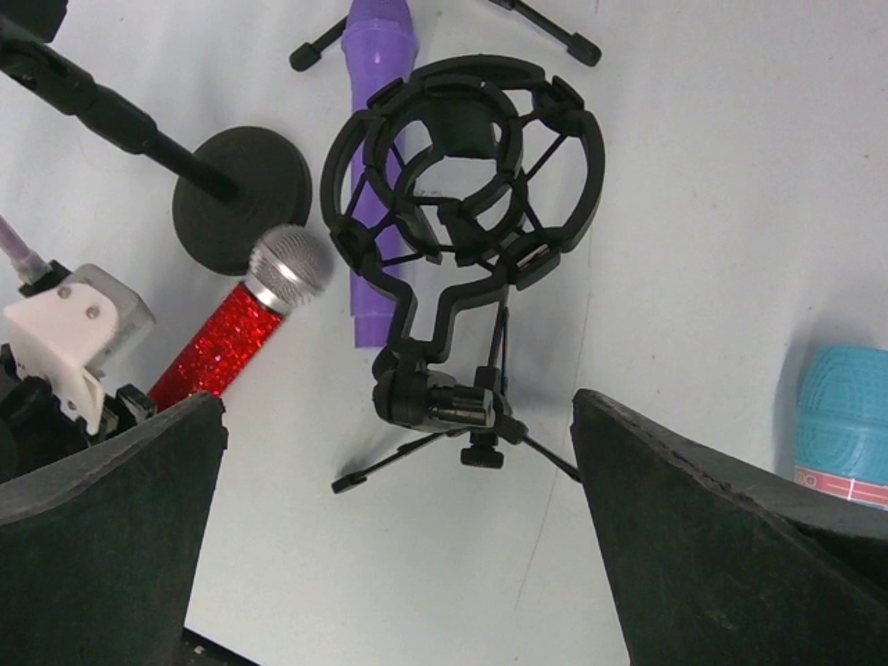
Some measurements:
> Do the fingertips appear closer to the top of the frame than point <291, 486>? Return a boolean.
True
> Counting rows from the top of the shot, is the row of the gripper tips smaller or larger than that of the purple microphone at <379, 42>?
Larger
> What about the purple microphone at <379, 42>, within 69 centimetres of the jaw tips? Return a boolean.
True
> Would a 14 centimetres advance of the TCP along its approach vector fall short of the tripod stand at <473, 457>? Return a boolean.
False
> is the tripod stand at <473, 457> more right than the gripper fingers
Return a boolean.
True
